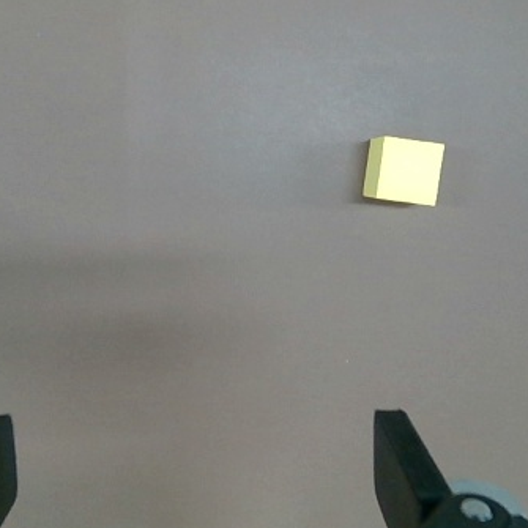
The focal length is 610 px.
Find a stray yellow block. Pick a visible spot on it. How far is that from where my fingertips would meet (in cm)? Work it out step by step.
Where the fingertips would meet: pixel (195, 423), depth ≈ 16.4 cm
Stray yellow block: pixel (405, 167), depth ≈ 59.6 cm
Ahead = object depth - fingertip depth = 59.6 - 16.4 = 43.2 cm
Right of the fingertips ≈ 17.7 cm
Down from the fingertips ≈ -9.2 cm
Straight-line distance = sqrt(ahead^2 + right^2 + down^2) = sqrt(43.2^2 + 17.7^2 + (-9.2)^2) = 47.6 cm
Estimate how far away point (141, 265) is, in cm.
65.9
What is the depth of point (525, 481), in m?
0.683
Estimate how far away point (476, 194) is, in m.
0.659
